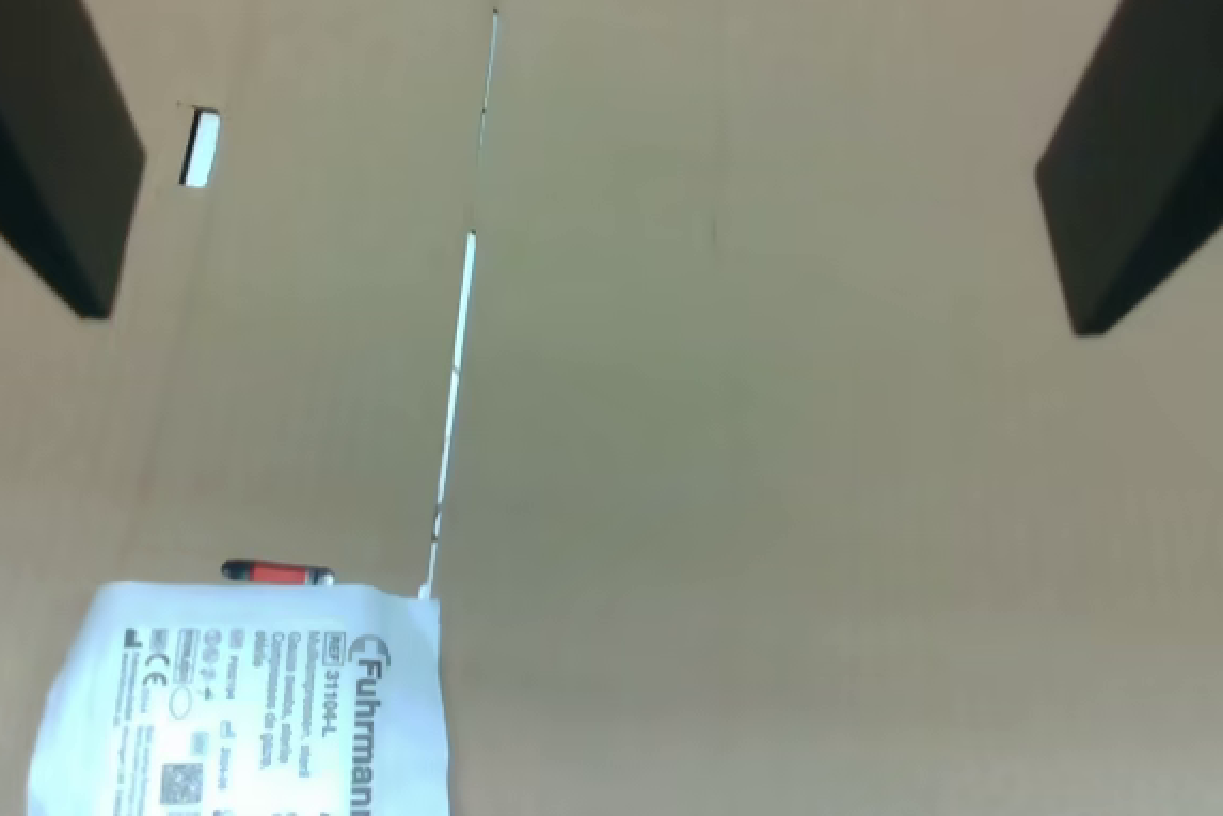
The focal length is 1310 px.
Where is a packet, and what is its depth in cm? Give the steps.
Position in the image: (242, 710)
Edges: (45, 704), (442, 704)
Size in the image = 442 − 45 = 397 px
Actual size ≈ 8.6 cm
Distance from the camera = focal length × actual size / size in the image = 1310 × 8.6 / 397 = 28.4 cm
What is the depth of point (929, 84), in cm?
42.9
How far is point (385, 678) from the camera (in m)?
0.299
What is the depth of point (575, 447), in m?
0.356
